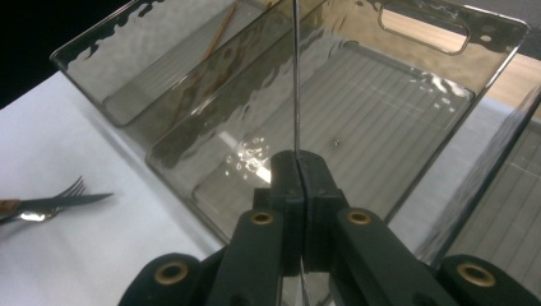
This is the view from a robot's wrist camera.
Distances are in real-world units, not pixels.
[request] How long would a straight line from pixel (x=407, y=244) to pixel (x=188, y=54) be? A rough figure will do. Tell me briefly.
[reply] Roughly 330 mm.
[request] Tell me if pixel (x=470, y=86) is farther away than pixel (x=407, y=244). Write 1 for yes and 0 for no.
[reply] 1
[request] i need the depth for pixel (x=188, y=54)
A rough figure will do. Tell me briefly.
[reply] Close to 364 mm.
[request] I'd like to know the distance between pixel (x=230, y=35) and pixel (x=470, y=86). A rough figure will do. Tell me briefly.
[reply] The distance is about 284 mm.
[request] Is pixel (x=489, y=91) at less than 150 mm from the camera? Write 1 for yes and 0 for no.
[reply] 0
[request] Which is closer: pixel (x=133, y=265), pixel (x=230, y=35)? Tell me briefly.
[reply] Pixel (x=133, y=265) sits closer.
